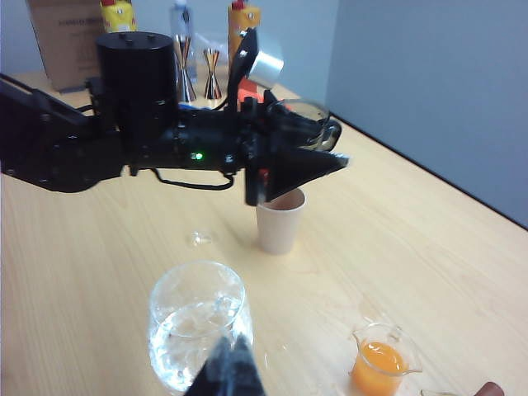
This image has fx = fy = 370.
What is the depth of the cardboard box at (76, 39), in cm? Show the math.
Physical size ≈ 15.5 cm
Edges: (39, 48), (100, 34)
Apparent size = √((100 - 39)² + (48 - 34)²) = 63 px
Distance from the camera = focal length · physical size / apparent size = 370 · 15.5 / 63 = 91.0 cm
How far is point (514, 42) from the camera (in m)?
1.56
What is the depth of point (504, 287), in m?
0.54
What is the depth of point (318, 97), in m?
2.76
